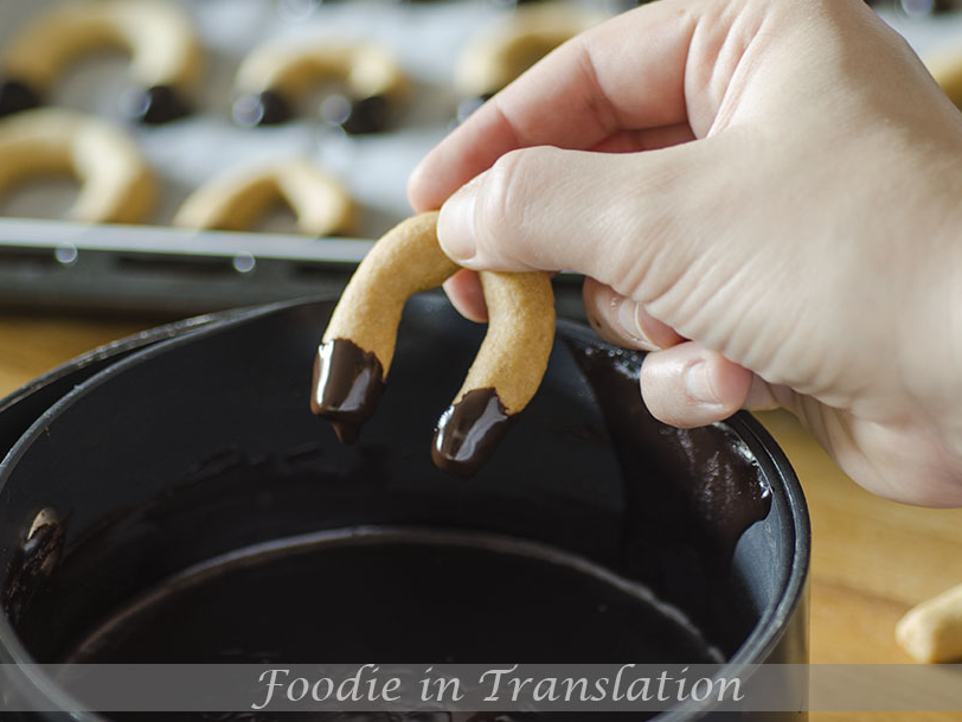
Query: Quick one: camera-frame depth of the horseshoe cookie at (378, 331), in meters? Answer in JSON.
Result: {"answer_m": 0.413}
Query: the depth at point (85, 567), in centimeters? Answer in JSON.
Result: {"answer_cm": 41.7}
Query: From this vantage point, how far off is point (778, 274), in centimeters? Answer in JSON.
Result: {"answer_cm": 39.9}
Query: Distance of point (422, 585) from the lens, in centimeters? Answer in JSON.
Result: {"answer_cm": 43.4}
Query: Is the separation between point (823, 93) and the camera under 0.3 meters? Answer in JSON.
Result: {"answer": false}
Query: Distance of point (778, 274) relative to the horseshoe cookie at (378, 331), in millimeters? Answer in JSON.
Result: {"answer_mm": 76}
